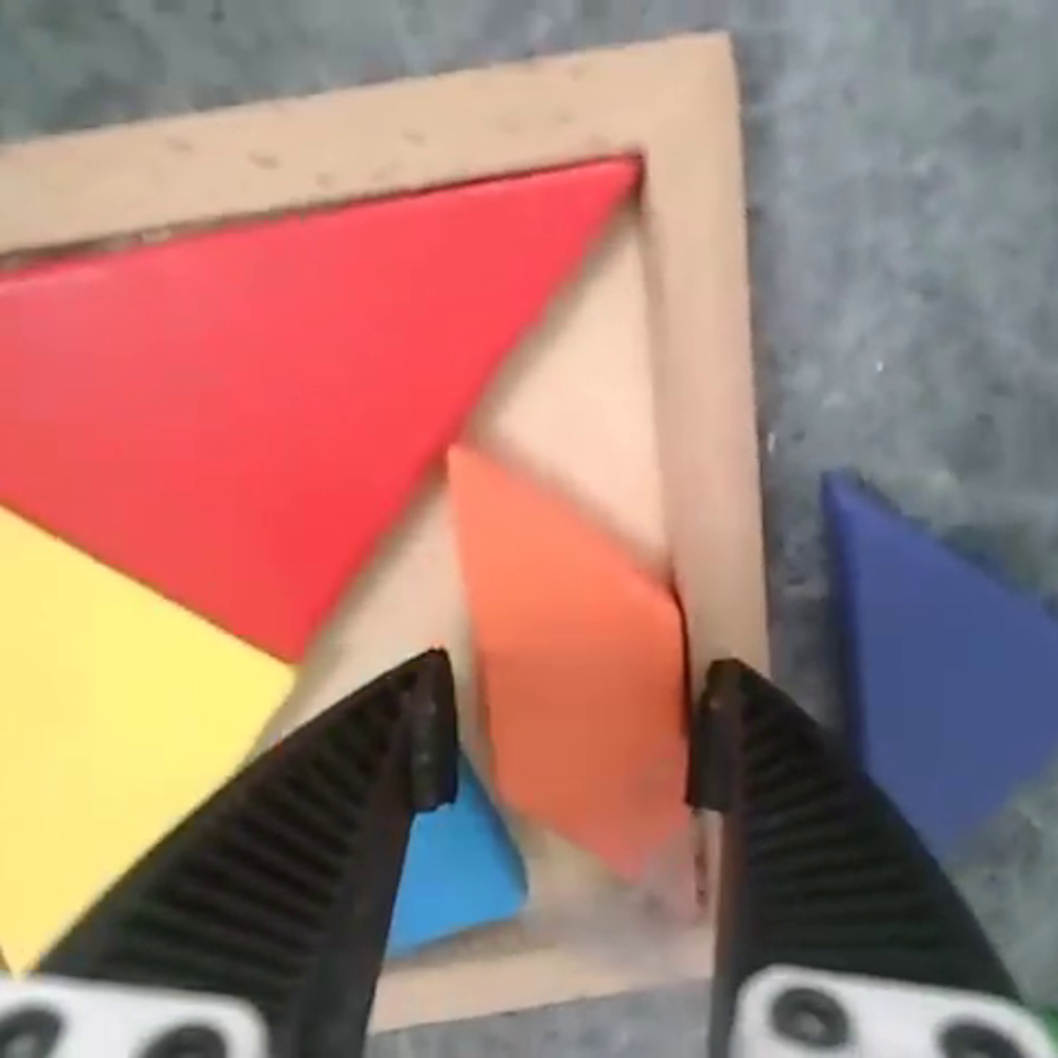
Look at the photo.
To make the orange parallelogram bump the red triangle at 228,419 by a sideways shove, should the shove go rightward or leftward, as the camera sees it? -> Leftward.
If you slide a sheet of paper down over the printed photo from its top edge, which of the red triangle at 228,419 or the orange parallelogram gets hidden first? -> The red triangle.
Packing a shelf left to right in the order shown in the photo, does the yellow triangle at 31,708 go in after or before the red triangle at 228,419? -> Before.
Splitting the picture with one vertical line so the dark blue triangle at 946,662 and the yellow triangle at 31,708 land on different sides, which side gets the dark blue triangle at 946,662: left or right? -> Right.
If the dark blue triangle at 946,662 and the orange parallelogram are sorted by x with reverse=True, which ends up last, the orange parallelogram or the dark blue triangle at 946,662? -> The orange parallelogram.
